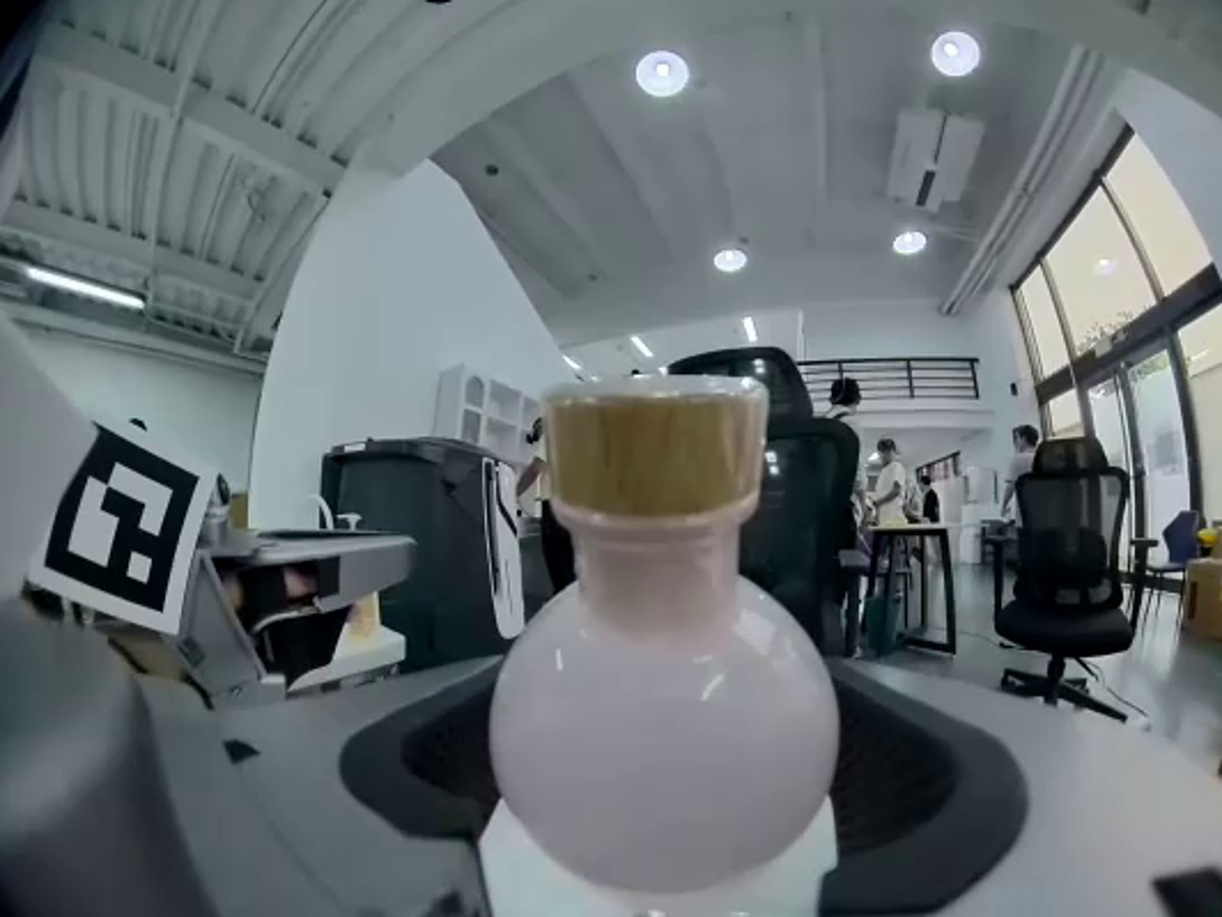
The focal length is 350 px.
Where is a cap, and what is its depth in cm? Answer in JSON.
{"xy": [660, 453], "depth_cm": 4.7}
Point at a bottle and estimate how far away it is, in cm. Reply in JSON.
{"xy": [664, 731], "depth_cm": 4.7}
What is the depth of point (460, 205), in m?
2.248
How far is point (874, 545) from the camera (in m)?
2.108
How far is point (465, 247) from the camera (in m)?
2.375
